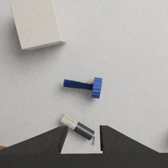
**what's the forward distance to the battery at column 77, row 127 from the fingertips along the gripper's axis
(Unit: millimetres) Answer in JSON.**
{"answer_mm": 225}

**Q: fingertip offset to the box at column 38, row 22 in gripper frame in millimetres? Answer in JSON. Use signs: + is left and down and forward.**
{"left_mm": 81, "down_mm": -100, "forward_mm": 184}

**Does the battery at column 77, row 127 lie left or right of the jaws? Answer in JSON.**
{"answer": "left"}

